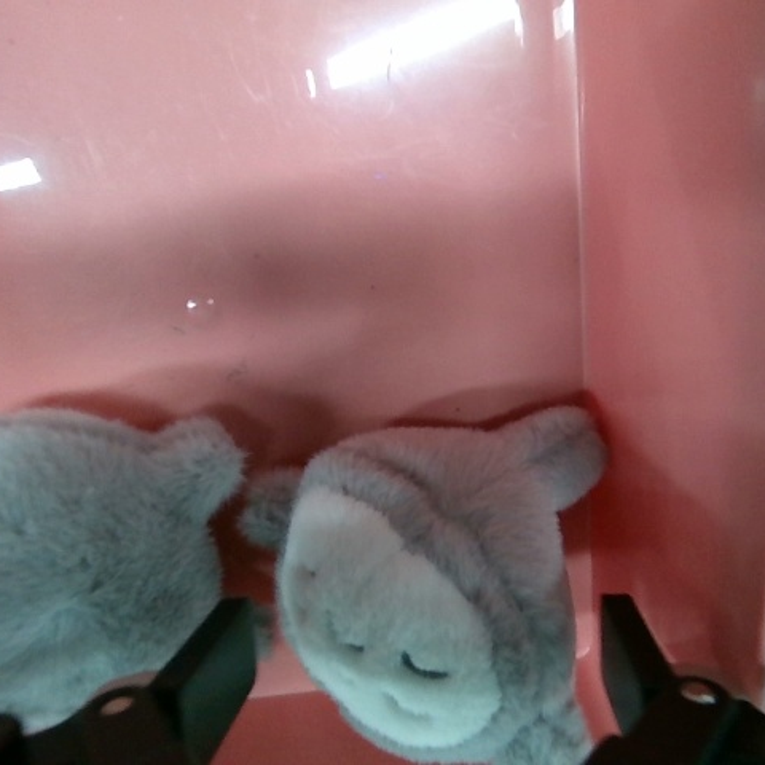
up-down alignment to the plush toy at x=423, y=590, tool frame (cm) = 1.6 up
